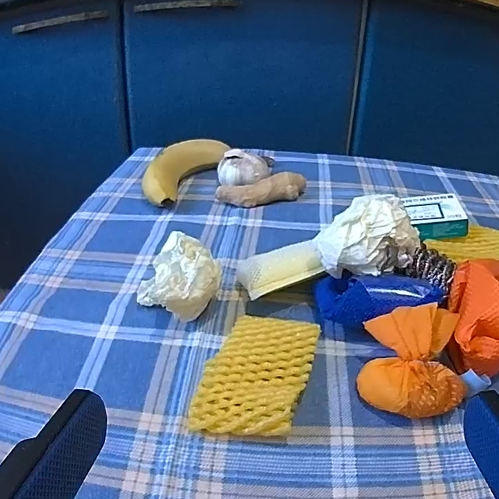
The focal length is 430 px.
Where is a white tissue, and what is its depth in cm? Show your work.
Position in the image: (185, 282)
Edge pixels: (152, 263), (213, 296)
Apparent size = √((213 − 152)² + (296 − 263)²) = 69 px
Real size ≈ 4.5 cm
Distance = focal length × real size ÷ apparent size = 430 × 4.5 ÷ 69 = 28.0 cm
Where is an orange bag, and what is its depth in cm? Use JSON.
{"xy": [408, 385], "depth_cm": 22.4}
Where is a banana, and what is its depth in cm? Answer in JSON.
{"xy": [185, 157], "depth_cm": 45.4}
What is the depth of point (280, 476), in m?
0.20
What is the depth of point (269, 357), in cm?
24.4
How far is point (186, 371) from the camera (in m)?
0.25
